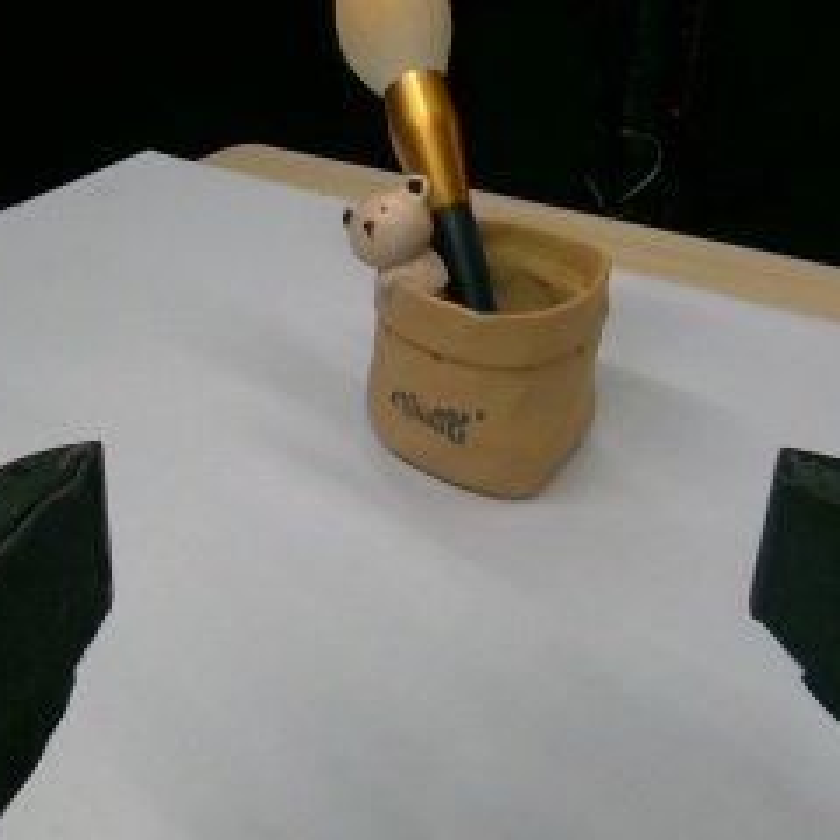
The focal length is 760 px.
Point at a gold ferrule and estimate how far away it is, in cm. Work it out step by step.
Location: (414, 96)
Edges: (410, 71), (443, 204)
Span in pixels = sqrt((443 - 410)^2 + (204 - 71)^2) = 137 px
True span: about 4.7 cm
Depth = focal length * true span / span in pixels = 760 * 4.7 / 137 = 26.1 cm
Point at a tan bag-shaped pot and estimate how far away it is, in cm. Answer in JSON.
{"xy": [477, 376], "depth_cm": 24.3}
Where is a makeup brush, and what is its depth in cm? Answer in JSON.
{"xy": [400, 43], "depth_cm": 25.9}
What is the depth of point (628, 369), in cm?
32.7
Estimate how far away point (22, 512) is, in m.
0.067
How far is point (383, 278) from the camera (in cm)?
25.0
